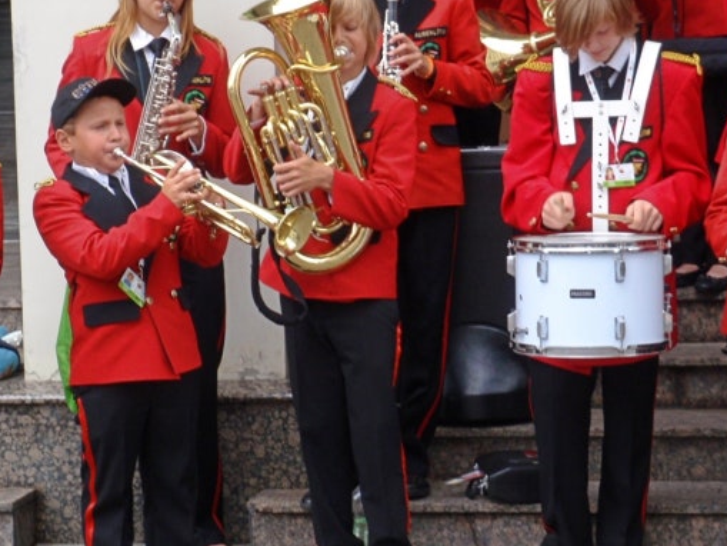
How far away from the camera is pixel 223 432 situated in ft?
46.7

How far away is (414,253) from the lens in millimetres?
13720

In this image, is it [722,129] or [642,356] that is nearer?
[642,356]

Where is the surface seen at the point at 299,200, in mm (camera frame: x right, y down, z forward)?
(-181, -203, 11890)

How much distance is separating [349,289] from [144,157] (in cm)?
73

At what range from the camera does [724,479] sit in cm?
1387

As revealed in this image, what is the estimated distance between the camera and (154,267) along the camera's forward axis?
12036 millimetres

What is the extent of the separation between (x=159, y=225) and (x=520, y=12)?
12.2 feet

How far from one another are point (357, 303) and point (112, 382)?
2.77ft

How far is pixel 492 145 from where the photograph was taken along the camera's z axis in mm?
15692

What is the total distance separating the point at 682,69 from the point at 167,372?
71.2 inches

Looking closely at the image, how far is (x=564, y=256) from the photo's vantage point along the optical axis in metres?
11.7

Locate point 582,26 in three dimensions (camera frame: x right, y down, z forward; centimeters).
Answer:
(63, -71, 1219)

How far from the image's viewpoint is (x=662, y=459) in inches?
549

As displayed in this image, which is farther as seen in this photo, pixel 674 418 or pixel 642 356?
pixel 674 418

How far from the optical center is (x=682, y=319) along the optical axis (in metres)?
15.0

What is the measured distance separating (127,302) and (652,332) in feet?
4.84

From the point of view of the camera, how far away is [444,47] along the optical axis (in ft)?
45.3

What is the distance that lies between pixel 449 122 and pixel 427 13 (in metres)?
0.37

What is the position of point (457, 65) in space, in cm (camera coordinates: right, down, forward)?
(30, -67, 1365)

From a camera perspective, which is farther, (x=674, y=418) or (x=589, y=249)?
(x=674, y=418)
